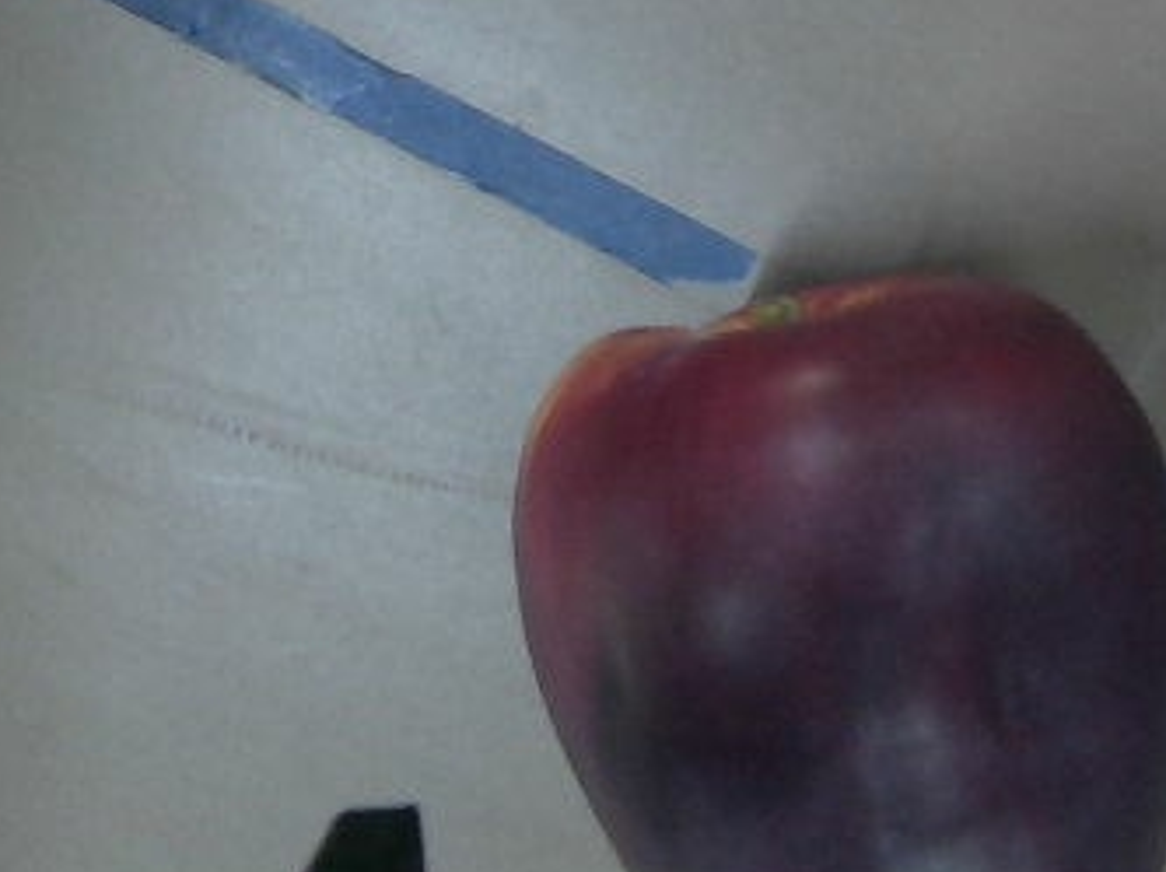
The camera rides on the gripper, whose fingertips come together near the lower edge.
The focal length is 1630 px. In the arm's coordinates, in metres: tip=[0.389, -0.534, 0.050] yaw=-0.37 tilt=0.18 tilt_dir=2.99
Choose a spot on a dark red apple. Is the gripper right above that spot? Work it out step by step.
Dark red apple: at (859, 572)
Spot straight below the gripper: (913, 839)
Gap right in the picture ≈ -0.005 m
Gap up in the picture ≈ 0.027 m
Picture right, in the arm's axes = (cos(yaw), sin(yaw)) = (cos(-0.37), sin(-0.37)) = (0.932, -0.362)
Picture up, in the arm's axes = (-sin(yaw), cos(yaw)) = (0.362, 0.932)
Move = gap right × picture right + gap up × picture up = -0.005 × (0.932, -0.362) + 0.027 × (0.362, 0.932) = (0.005, 0.027) m
Goal = tip + move = (0.389, -0.534) + (0.005, 0.027) = (0.394, -0.507) m
Length of the move = √(0.005² + 0.027²) = 0.027 m
Lined up (within 0.02 m)? 0.027 ≥ 0.02, so no
